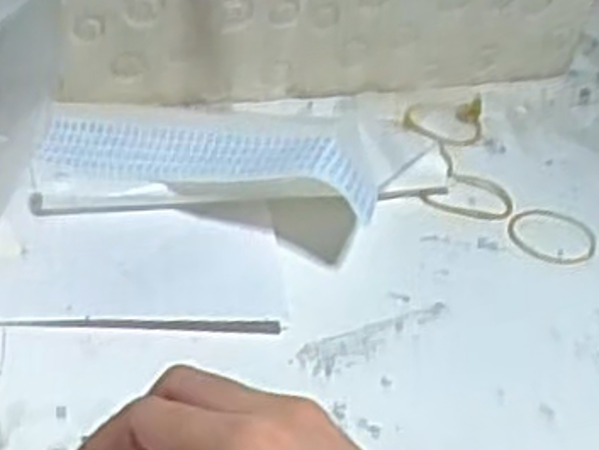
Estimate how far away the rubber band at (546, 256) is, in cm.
54.7
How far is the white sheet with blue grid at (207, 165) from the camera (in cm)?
54.4
